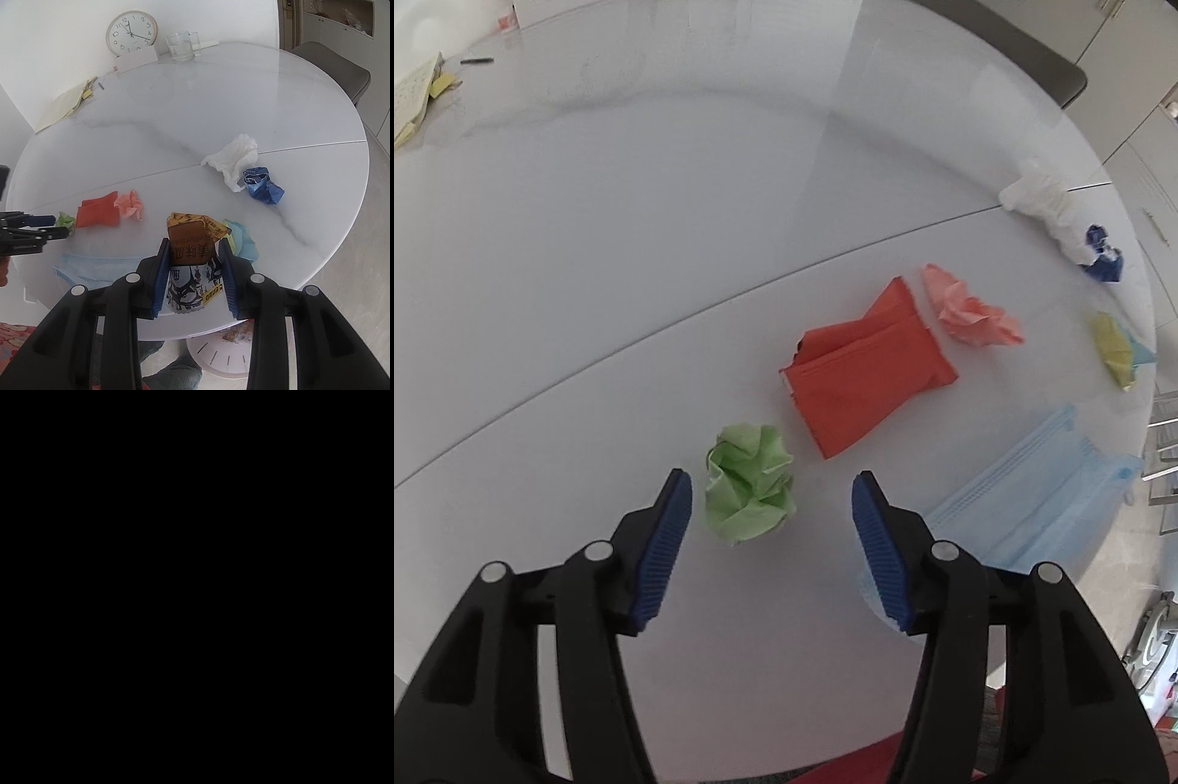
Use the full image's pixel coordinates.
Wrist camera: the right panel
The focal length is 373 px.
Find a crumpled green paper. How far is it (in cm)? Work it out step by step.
Position in the image: (750, 482)
Edge pixels: (750, 423), (750, 539)
Apparent span = 539 − 423 = 116 px
Physical span ≈ 4.1 cm
Distance from the camera = focal length × physical span ÷ apparent span = 373 × 4.1 ÷ 116 = 13.2 cm
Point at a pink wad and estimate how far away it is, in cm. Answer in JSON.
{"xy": [970, 307], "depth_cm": 16.2}
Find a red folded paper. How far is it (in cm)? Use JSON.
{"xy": [862, 374], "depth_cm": 14.2}
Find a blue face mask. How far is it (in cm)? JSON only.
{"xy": [1030, 500], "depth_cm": 15.4}
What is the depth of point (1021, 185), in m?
0.210
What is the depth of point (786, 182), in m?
0.190
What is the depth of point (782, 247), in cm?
17.7
